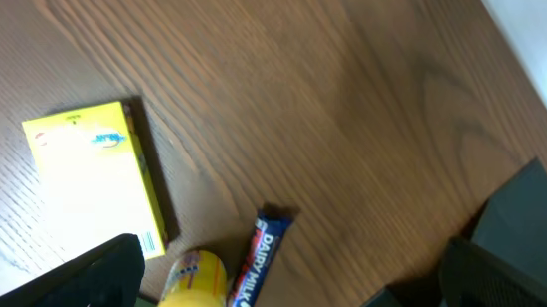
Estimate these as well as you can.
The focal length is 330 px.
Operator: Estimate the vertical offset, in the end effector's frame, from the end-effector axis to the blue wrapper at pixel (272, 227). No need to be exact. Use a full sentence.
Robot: The TCP, moving up or down in the tool frame to center on the blue wrapper at pixel (272, 227), needs to go 15 centimeters down.
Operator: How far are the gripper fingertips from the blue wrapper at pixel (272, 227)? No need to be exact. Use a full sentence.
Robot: The gap from the gripper tips to the blue wrapper at pixel (272, 227) is around 24 centimeters.
